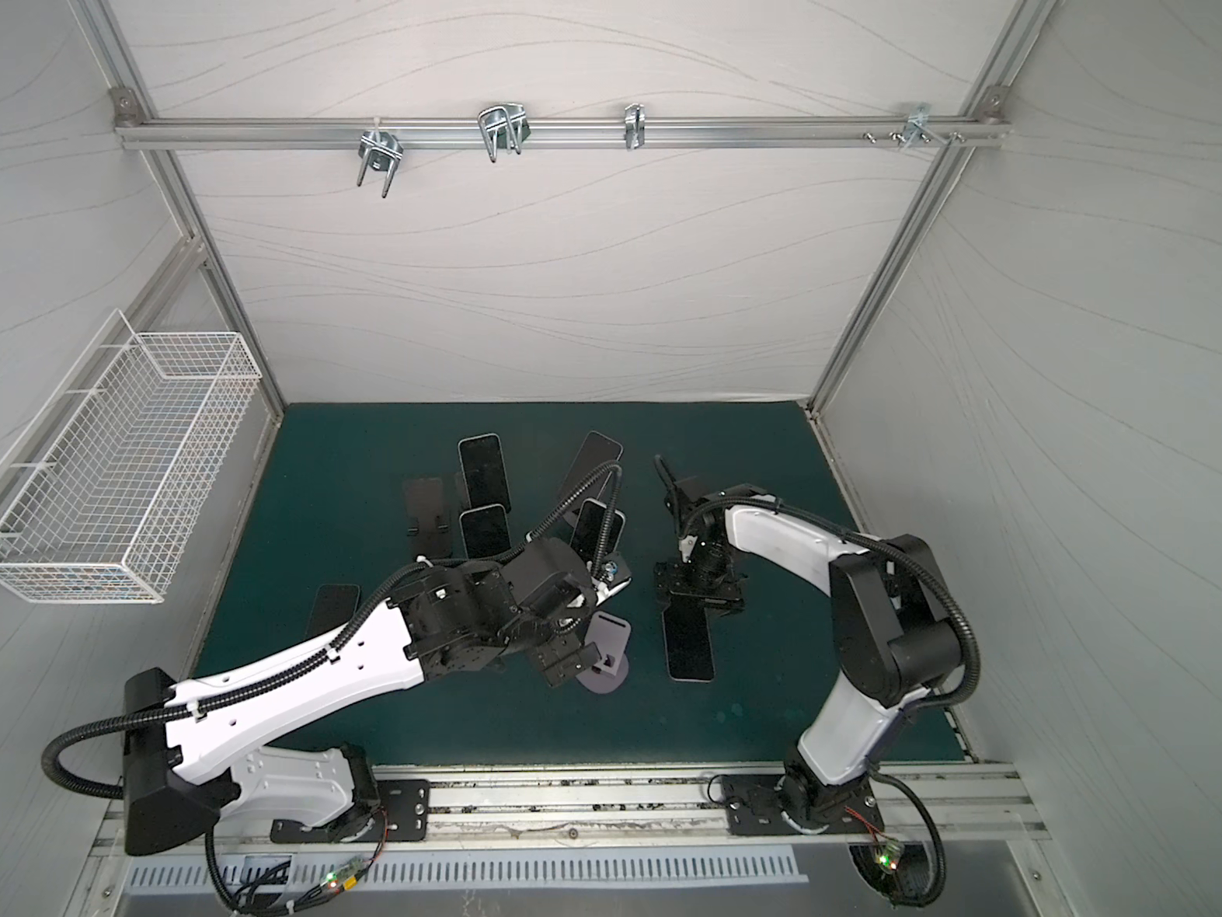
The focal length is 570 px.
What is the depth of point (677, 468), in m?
1.16
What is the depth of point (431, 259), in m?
0.99
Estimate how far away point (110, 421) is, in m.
0.73
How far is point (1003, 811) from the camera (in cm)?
76.0
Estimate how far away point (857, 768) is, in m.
0.63
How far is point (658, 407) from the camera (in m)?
1.26
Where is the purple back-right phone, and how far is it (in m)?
(599, 456), 1.003 m
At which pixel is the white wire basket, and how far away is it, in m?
(102, 498), 0.694 m
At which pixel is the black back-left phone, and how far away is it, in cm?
(482, 457), 95.9 cm
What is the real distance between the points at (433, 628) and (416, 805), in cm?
43.5
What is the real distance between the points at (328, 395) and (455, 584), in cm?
87.9
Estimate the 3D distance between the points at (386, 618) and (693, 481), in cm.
50.9
